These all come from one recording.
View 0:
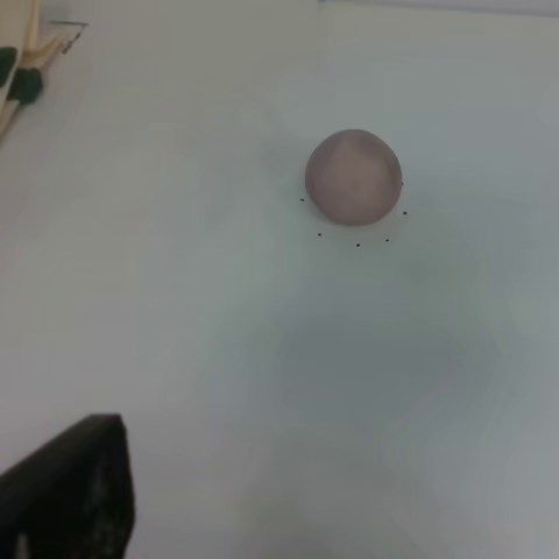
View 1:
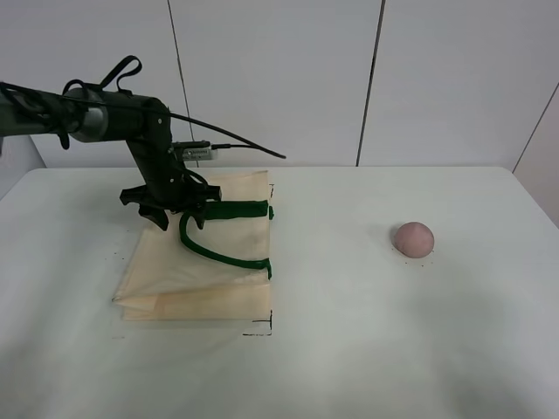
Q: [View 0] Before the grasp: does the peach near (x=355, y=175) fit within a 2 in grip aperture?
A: No.
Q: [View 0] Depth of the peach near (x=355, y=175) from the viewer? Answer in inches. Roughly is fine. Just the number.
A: 18
